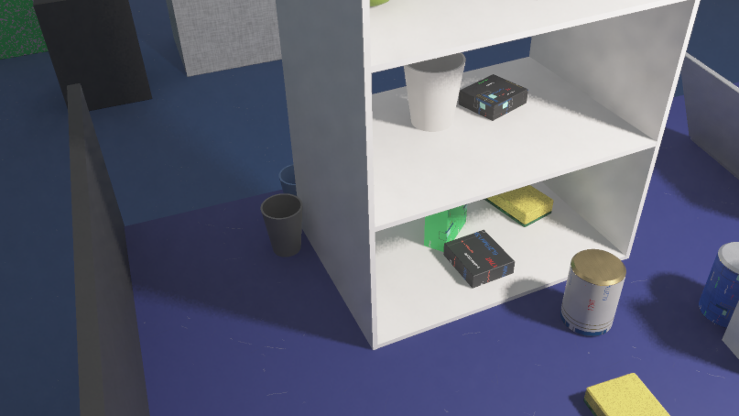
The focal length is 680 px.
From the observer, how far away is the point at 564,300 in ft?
3.284

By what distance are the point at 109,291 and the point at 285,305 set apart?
1.047 feet

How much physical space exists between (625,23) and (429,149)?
0.332m

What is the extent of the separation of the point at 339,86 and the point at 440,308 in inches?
15.84

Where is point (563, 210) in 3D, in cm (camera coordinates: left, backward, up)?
(-34.4, -122.0, -0.4)

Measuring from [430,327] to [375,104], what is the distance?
0.362 m

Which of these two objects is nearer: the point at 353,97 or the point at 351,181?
the point at 353,97

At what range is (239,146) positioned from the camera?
2.564 meters

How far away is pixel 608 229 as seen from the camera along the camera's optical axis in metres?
1.145

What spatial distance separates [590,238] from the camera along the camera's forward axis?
115.8 centimetres

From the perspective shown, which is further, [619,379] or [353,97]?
[619,379]

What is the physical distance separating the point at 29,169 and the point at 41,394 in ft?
3.568

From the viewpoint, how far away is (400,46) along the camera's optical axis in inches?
29.67

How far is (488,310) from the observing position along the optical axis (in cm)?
104.5

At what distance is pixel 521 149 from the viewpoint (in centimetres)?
98.0

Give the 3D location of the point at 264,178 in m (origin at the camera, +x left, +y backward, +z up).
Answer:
(0.370, -2.395, 0.105)

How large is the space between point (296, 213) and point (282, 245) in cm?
6.7

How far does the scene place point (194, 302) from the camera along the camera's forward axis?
3.510ft

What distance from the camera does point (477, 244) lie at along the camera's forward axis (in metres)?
1.112

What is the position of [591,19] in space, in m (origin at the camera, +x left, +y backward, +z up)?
(-0.260, -0.807, 0.221)
